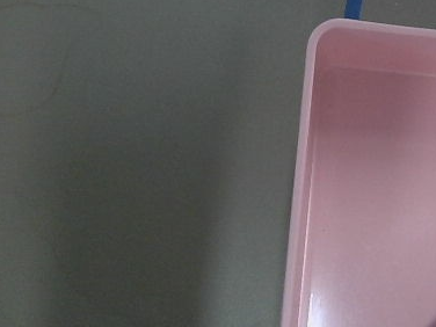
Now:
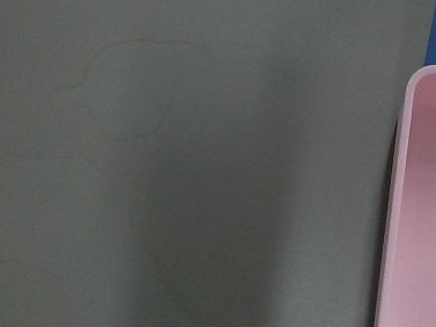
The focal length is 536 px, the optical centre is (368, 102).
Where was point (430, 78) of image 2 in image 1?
[333, 32]
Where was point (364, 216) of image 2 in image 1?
[282, 188]
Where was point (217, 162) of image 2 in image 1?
[117, 136]
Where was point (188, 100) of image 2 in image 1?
[81, 69]
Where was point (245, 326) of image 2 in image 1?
[155, 311]
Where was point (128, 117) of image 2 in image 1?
[13, 90]
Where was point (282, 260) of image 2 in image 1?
[194, 238]
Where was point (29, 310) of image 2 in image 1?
out of view
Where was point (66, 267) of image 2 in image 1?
out of view
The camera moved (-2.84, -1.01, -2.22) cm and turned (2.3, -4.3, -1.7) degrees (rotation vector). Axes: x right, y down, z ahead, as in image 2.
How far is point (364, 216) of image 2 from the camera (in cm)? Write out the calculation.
Match in image 1: (282, 188)
Lens distortion: small
Without the rotation = (282, 188) rotated by (-2.3, 4.3, 1.7) degrees = (320, 207)
Parallax in x = 320 - 364 = -44 px
Pixels from centre = 320 - 368 = -48 px
Depth = (focal length · move right - pixels from centre · move ahead) / parallax = (536 · (-2.84) - (-48) · (-2.22)) / (-44) = (-1522.24 - 106.56) / (-44) = -1628.8 / (-44) = 37.0 cm
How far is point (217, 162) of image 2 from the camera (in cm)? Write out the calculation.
Match in image 1: (117, 136)
Lens distortion: small
Without the rotation = (117, 136) rotated by (-2.3, 4.3, 1.7) degrees = (163, 150)
Parallax in x = 163 - 217 = -54 px
Pixels from centre = 163 - 368 = -205 px
Depth = (focal length · move right - pixels from centre · move ahead) / parallax = (536 · (-2.84) - (-205) · (-2.22)) / (-54) = (-1522.24 - 455.1) / (-54) = -1977.34 / (-54) = 36.6 cm
